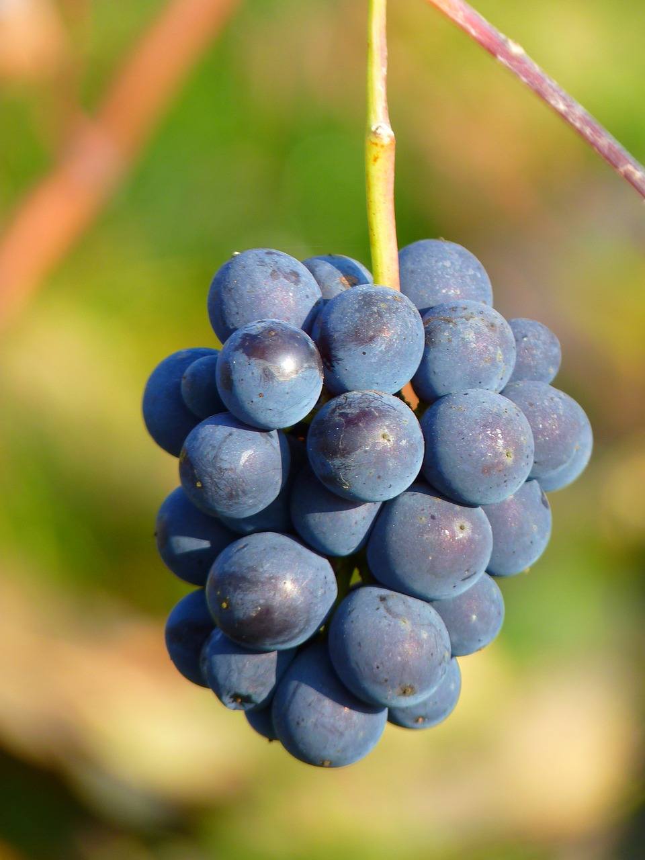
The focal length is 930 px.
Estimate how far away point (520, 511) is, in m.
0.136
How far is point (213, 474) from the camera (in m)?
0.122
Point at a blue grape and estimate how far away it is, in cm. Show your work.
Pixel: (270, 592)
Edge pixels: (206, 586), (335, 596)
Apparent size = √((335 - 206)² + (596 - 586)²) = 129 px
Actual size ≈ 1.7 cm
Distance from the camera = focal length × actual size / apparent size = 930 × 1.7 / 129 = 12.3 cm
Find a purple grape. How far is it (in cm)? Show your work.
Pixel: (323, 714)
Edge pixels: (289, 666), (358, 760)
Apparent size = √((358 - 289)² + (760 - 666)²) = 117 px
Actual size ≈ 1.6 cm
Distance from the camera = focal length × actual size / apparent size = 930 × 1.6 / 117 = 12.7 cm
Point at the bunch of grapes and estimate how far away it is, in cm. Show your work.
Pixel: (353, 488)
Edge pixels: (289, 751), (414, 243)
Apparent size = √((414 - 289)² + (751 - 243)²) = 523 px
Actual size ≈ 7.1 cm
Distance from the camera = focal length × actual size / apparent size = 930 × 7.1 / 523 = 12.6 cm
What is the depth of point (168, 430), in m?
0.141
